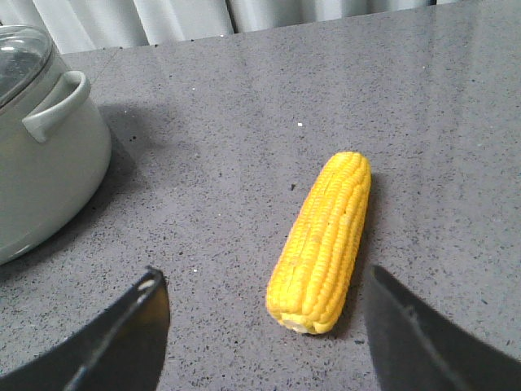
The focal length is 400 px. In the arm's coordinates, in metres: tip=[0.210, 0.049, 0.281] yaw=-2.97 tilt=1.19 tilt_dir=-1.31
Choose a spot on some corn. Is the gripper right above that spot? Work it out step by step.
Corn: at (308, 285)
Where the gripper would land: below the picture
Gap right in the picture ~ 0.001 m
Gap up in the picture ~ 0.078 m
Picture right, in the arm's axes = (cos(yaw), sin(yaw)) = (cos(-2.97), sin(-2.97)) = (-0.985, -0.171)
Picture up, in the arm's axes = (-sin(yaw), cos(yaw)) = (0.171, -0.985)
Move = gap right * picture right + gap up * picture up = 0.001 * (-0.985, -0.171) + 0.078 * (0.171, -0.985) = (0.012, -0.077) m
Target = tip + move = (0.210, 0.049) + (0.012, -0.077) = (0.222, -0.028) m
Distance to move = sqrt(0.012**2 + (-0.077)**2) = 0.078 m
Lined up (within 0.02 m)? 0.078 >= 0.02, so no
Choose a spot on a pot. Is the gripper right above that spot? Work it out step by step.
Pot: at (54, 136)
Where the gripper would land: below the picture
Gap right in the picture ~ -0.196 m
Gap up in the picture ~ 0.225 m
Picture right, in the arm's axes = (cos(yaw), sin(yaw)) = (cos(-2.97), sin(-2.97)) = (-0.985, -0.171)
Picture up, in the arm's axes = (-sin(yaw), cos(yaw)) = (0.171, -0.985)
Move = gap right * picture right + gap up * picture up = -0.196 * (-0.985, -0.171) + 0.225 * (0.171, -0.985) = (0.232, -0.188) m
Target = tip + move = (0.210, 0.049) + (0.232, -0.188) = (0.442, -0.139) m
Distance to move = sqrt(0.232**2 + (-0.188)**2) = 0.299 m
Lined up (within 0.02 m)? 0.299 >= 0.02, so no
